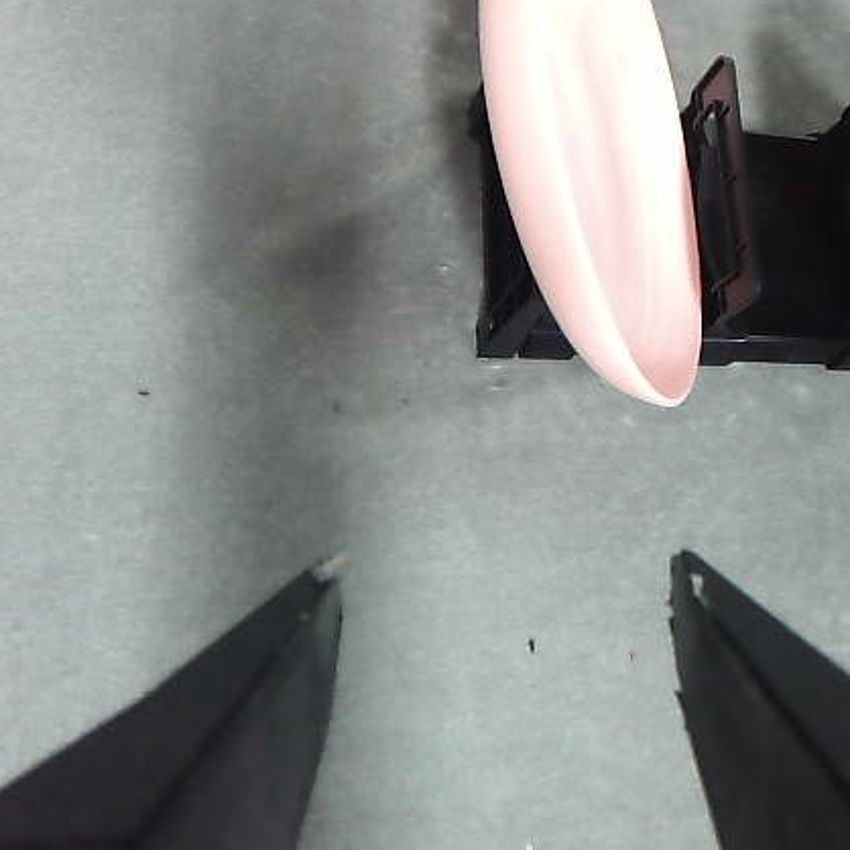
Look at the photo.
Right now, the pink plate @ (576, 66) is 287 mm from the gripper tips.
